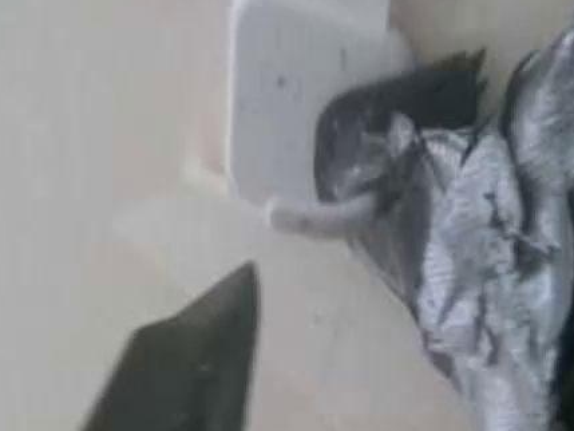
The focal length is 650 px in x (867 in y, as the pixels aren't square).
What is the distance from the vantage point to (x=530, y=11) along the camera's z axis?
15.1 cm

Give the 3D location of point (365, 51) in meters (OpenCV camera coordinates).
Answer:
(0.020, -0.031, 0.165)

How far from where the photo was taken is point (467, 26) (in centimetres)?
15.8

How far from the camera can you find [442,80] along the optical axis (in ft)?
0.523

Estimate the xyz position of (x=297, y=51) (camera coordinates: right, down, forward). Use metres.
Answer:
(0.003, -0.031, 0.171)

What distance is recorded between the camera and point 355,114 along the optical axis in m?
0.166

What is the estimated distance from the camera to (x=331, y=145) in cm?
17.0

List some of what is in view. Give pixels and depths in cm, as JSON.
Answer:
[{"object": "white hook", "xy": [296, 102], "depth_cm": 17.4}]

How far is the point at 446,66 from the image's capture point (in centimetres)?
16.1

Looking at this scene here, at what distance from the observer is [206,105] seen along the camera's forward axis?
0.690 ft

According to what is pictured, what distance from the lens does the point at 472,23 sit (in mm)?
158
